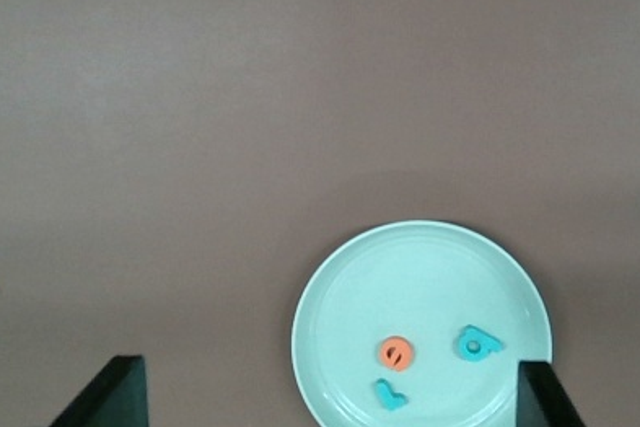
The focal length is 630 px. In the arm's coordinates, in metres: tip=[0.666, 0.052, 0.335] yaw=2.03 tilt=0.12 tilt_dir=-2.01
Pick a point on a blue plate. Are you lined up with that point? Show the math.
Blue plate: at (430, 284)
Where the gripper would land: (392, 209)
Offset right in the image ≈ 0.029 m
Offset up in the image ≈ -0.059 m
Image right, in the arm's axes = (cos(yaw), sin(yaw)) = (cos(2.03), sin(2.03)) = (-0.443, 0.896)
Image up, in the arm's axes = (-sin(yaw), cos(yaw)) = (-0.896, -0.443)
Move = offset right · image right + offset up · image up = 0.029 · (-0.443, 0.896) + (-0.059) · (-0.896, -0.443) = (0.040, 0.052) m
Goal = tip + move = (0.666, 0.052) + (0.040, 0.052) = (0.706, 0.104) m
Length of the move = √(0.040² + 0.052²) = 0.066 m
Lined up (within 0.02 m)? 0.066 ≥ 0.02, so no
